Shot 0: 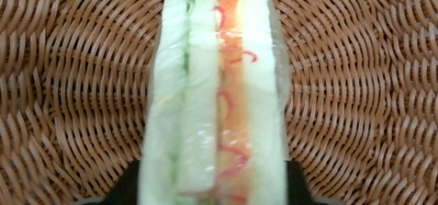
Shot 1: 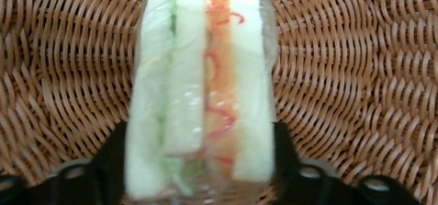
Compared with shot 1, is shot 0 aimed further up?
yes
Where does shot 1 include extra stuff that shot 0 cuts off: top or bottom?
bottom
